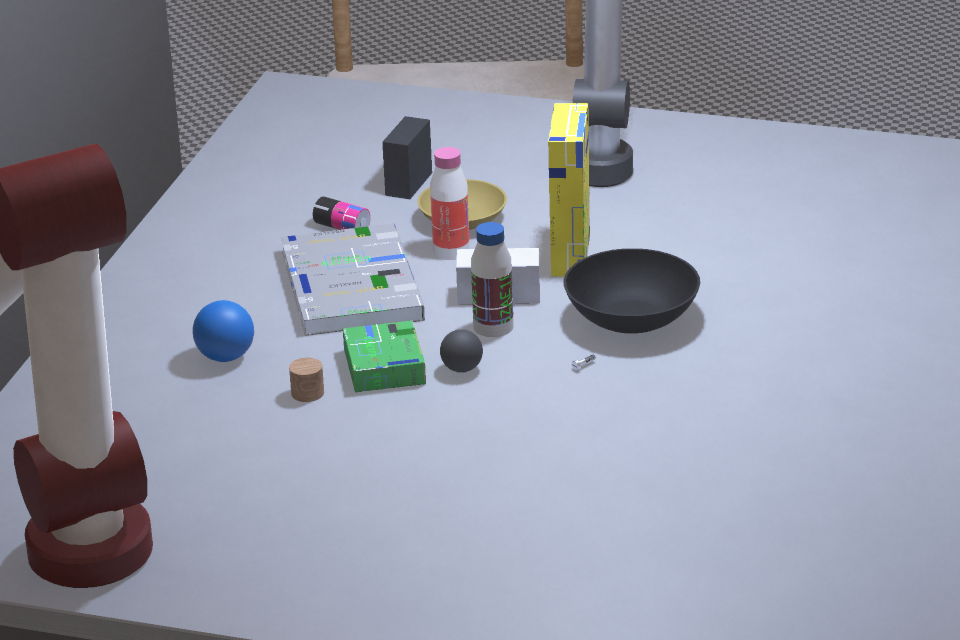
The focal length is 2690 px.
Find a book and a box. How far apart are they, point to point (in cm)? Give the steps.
Book: pixel (351, 279), depth: about 303.3 cm
Box: pixel (407, 157), depth: about 320.8 cm
Gap across the image: about 15.9 cm
Depth gap = 320.8 - 303.3 = 17.5 cm
Total distance = sqrt(gap across the image^2 + depth gap^2) = sqrt(15.9^2 + 17.5^2) = 23.6 cm
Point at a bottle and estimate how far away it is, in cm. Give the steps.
Position in the image: (491, 282)
Opposite edges: (489, 222), (493, 336)
Size in pixels = sqrt((493 - 489)^2 + (336 - 222)^2) = 114 px
Actual size: about 12.9 cm
Depth = focal length * actual size / size in pixels = 2690 * 12.9 / 114 = 304.4 cm
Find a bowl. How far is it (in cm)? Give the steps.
Position in the image: (631, 289)
Opposite edges: (565, 291), (697, 291)
Size in pixels = 697 - 565 = 132 px
Actual size: about 14.5 cm
Depth = focal length * actual size / size in pixels = 2690 * 14.5 / 132 = 295.5 cm
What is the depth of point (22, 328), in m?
3.253
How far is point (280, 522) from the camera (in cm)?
265.9
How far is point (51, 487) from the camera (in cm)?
251.6
